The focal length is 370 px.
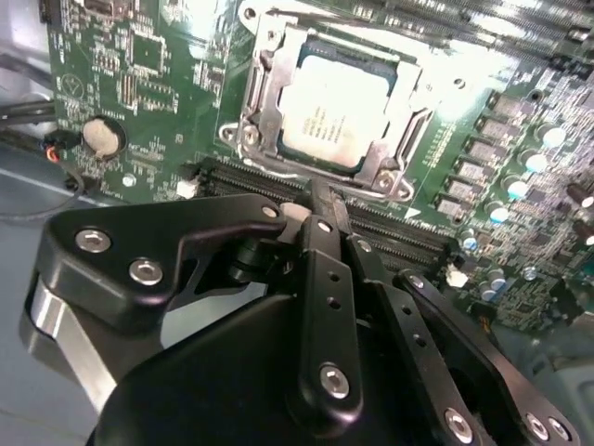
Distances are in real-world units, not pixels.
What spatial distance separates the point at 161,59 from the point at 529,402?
0.192 metres

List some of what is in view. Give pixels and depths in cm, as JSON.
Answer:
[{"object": "cpu", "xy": [329, 106], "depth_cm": 16.6}]

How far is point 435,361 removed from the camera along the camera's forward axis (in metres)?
0.079

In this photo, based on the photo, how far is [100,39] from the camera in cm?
17.6

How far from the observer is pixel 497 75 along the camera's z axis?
15.5 cm

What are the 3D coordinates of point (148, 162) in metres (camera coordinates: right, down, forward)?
(-0.083, -0.033, 0.208)

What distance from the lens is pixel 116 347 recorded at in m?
0.065

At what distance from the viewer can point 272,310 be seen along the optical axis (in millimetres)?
82

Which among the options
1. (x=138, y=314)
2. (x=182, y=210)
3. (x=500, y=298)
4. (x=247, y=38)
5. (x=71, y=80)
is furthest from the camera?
(x=500, y=298)

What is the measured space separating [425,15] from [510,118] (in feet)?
0.188

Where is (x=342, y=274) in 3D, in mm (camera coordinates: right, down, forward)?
(12, 14, 96)

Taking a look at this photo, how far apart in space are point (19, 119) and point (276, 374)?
236mm

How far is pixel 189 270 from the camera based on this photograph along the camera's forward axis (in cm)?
9.2

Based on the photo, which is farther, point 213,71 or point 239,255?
point 213,71

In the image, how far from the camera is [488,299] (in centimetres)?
20.7

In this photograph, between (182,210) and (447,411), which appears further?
(182,210)

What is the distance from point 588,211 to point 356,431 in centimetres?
18.1

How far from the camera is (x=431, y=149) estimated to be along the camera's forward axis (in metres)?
0.176
